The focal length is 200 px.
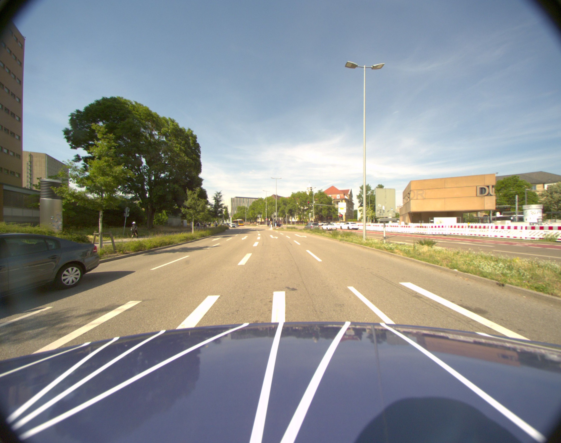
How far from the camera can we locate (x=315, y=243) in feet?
49.1

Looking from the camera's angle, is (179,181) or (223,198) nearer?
(179,181)

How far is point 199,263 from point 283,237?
1249 centimetres

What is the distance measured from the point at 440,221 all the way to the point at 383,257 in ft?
90.3

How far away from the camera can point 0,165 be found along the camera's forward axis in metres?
33.3

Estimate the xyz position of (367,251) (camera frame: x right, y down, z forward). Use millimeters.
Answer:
(4399, 1408, 10126)

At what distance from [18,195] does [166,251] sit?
19.8 metres

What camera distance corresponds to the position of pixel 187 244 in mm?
16566

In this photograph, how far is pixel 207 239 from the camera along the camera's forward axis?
20.8 meters

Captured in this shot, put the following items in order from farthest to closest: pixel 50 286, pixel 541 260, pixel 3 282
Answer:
pixel 541 260 → pixel 50 286 → pixel 3 282

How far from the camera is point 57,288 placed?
4.69 metres

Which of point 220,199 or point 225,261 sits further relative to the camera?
point 220,199

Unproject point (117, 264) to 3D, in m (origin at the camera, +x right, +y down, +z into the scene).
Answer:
(-7.22, 1.81, 8.68)

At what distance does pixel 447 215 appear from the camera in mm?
30651

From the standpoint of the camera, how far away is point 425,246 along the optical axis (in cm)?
987

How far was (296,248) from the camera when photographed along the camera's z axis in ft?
40.6

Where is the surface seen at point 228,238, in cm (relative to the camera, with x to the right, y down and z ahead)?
(-596, 164, 2186)

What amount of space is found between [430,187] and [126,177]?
35.0 meters

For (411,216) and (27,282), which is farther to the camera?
(411,216)

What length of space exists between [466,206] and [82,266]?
123 ft

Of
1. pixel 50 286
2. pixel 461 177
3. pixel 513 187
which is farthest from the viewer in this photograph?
pixel 513 187

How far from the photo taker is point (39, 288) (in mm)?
4306

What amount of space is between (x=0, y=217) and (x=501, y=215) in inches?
3507
